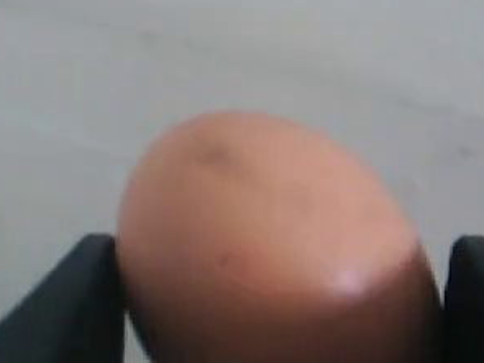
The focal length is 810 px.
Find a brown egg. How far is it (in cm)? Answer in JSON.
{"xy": [284, 298], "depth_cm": 9.5}
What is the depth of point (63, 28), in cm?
23.3
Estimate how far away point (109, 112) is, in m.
0.22
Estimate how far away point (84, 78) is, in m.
0.22
